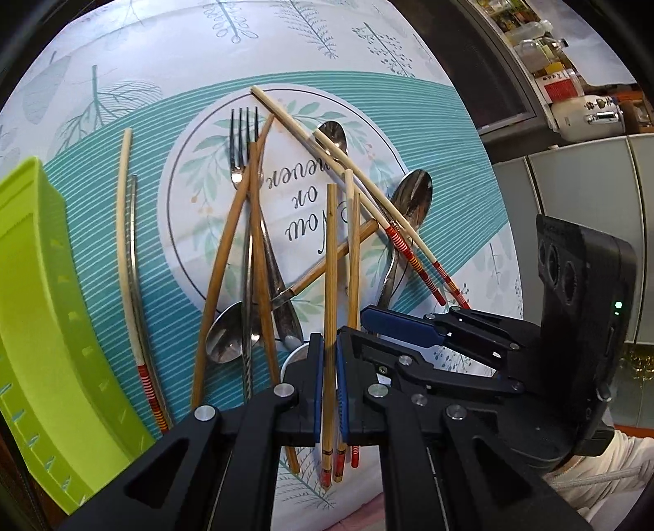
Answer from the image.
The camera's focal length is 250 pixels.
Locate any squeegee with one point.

Squeegee not visible.

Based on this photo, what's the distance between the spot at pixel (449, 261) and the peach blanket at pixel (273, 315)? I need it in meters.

Not visible.

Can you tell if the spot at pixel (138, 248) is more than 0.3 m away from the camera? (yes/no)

No.

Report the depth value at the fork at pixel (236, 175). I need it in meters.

0.144 m.

